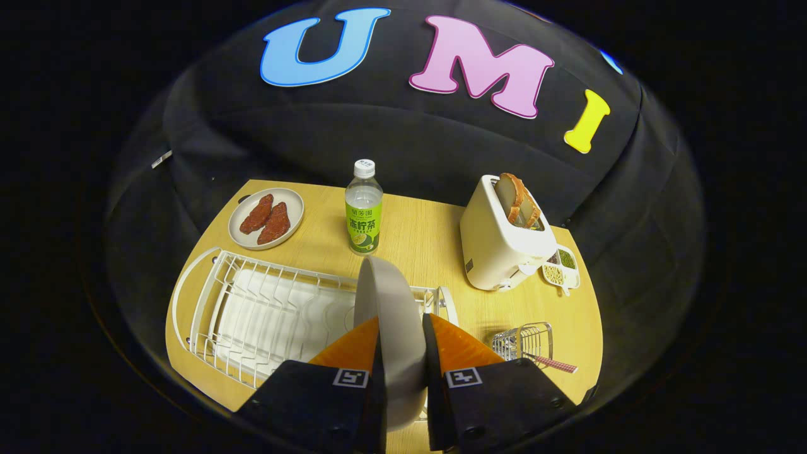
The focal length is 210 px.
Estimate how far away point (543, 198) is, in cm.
65.3
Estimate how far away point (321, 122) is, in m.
0.42
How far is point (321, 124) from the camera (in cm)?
42.4
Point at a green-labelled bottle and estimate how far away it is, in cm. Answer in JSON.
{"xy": [364, 208], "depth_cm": 31.1}
